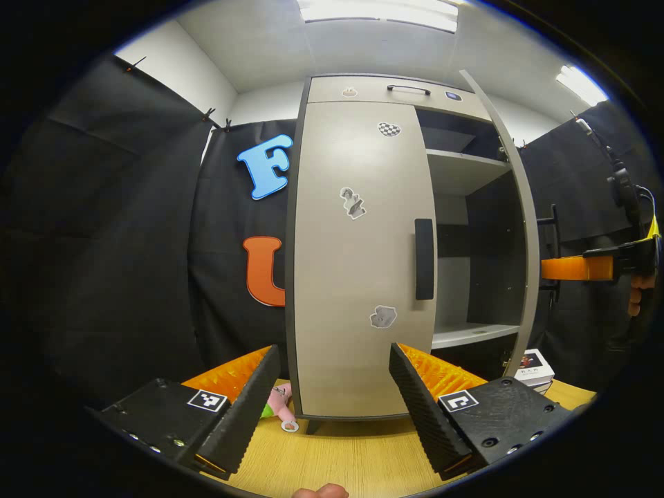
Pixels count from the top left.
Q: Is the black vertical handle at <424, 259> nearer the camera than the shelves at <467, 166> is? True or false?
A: true
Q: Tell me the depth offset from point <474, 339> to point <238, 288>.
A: ~38.4 cm
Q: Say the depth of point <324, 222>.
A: ~35.7 cm
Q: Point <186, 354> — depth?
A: ~57.8 cm
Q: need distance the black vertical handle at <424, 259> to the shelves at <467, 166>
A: ~28.5 cm
